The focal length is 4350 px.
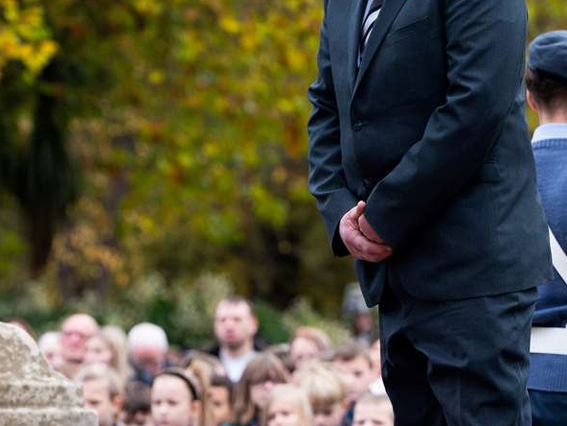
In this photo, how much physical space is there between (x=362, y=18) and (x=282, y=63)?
104 feet

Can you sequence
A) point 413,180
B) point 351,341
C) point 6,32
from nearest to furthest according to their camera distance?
point 413,180 → point 351,341 → point 6,32

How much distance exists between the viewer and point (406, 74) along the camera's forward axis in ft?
39.6

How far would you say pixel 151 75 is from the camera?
1841 inches

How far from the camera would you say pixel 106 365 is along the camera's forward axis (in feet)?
82.9

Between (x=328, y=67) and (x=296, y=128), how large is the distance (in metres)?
35.3

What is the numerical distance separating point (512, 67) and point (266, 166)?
5205cm

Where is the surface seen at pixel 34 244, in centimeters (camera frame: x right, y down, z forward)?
(-309, 39, 5406)

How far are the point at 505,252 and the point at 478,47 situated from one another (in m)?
0.60

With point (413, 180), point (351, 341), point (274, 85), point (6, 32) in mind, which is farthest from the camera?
point (274, 85)

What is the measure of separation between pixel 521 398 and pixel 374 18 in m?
1.17

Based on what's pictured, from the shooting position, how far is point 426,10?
12.0 meters

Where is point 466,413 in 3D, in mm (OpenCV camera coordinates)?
(504, 549, 11945)

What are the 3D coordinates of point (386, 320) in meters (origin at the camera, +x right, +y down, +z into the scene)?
(0.29, 0.31, 12.43)

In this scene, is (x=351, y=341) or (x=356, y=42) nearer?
(x=356, y=42)

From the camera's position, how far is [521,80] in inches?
479

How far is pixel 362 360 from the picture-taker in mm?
25747

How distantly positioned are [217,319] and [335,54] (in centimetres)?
1518

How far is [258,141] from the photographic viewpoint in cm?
4830

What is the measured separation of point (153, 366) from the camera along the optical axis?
28542 mm

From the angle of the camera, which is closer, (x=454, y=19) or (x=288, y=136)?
(x=454, y=19)

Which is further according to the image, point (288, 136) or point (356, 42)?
point (288, 136)

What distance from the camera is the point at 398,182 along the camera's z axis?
11.7 metres
